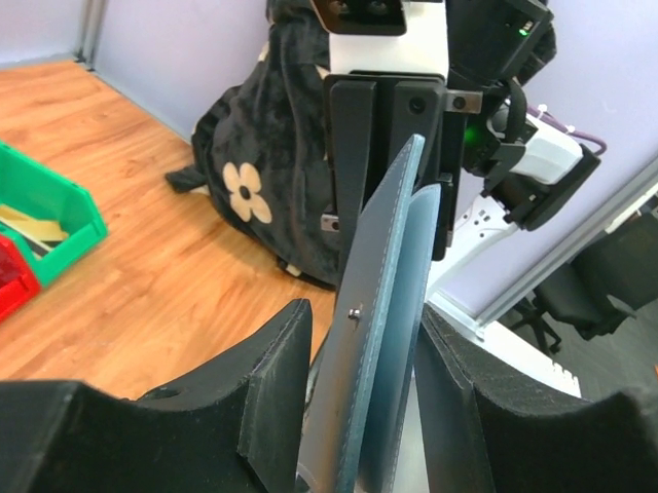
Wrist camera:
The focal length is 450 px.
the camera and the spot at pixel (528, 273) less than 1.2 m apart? Yep
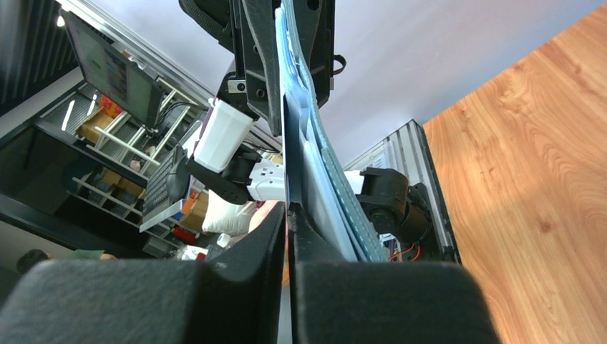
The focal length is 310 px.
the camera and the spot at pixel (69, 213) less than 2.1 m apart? Nope
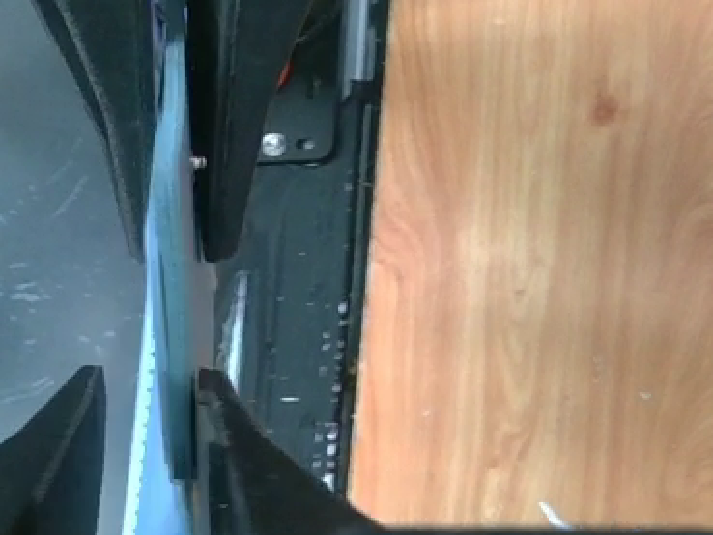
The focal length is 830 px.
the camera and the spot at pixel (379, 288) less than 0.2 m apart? Nope
